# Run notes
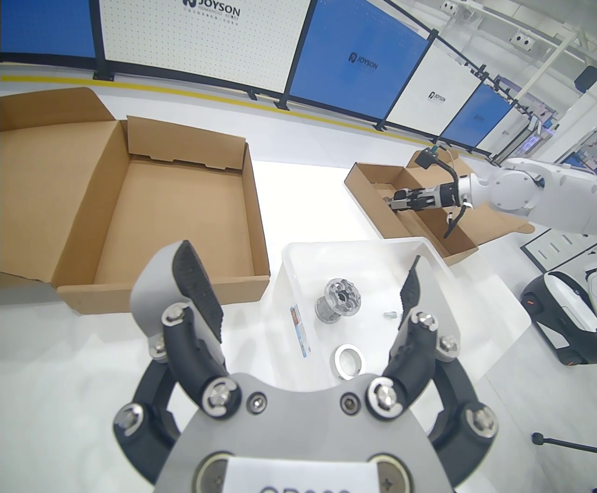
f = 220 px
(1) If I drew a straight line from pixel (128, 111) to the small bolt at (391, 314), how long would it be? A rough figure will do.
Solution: 1.9 m
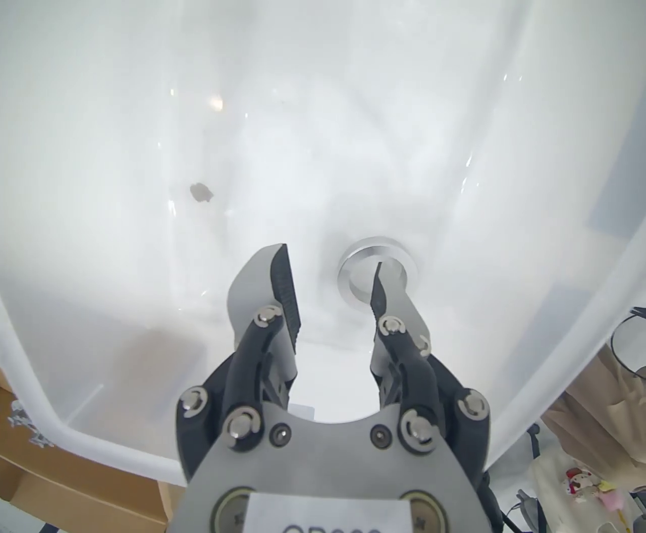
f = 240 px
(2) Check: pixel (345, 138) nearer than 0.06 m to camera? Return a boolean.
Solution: false
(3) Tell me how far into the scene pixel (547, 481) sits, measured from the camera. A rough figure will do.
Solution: 0.7 m
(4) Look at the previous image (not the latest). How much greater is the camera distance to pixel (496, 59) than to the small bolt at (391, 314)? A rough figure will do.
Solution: 2.2 m
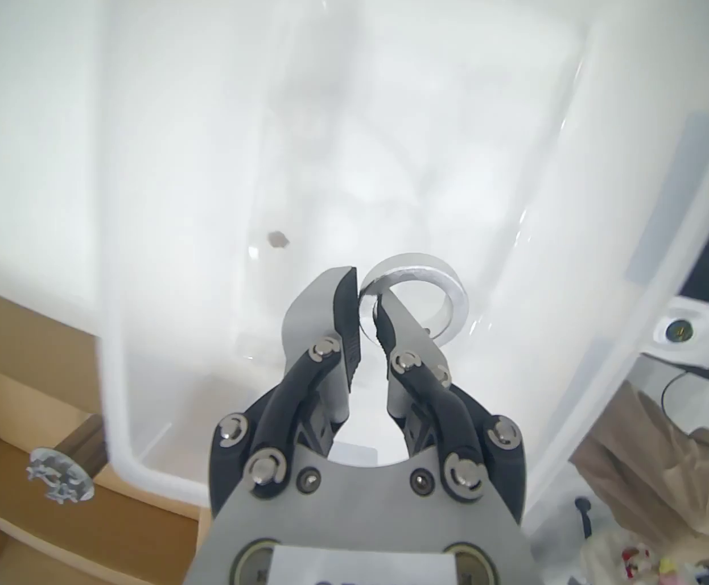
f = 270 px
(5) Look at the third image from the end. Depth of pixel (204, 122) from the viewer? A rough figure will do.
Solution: 1.6 m
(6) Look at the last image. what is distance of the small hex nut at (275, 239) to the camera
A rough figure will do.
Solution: 0.2 m
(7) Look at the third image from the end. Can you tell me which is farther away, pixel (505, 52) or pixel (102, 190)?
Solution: pixel (505, 52)
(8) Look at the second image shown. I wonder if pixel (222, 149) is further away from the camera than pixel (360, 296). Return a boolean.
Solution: false
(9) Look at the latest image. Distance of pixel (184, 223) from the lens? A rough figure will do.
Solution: 0.2 m
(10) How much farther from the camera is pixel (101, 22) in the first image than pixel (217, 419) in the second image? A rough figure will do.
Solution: 1.2 m
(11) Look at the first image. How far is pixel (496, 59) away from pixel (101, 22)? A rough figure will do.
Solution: 4.3 m
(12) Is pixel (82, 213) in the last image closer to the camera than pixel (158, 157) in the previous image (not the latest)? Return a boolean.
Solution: false
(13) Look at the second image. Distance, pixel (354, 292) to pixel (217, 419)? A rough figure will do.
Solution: 0.1 m
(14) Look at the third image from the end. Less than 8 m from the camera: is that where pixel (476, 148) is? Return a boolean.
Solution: true
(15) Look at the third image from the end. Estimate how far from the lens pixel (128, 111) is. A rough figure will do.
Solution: 1.4 m
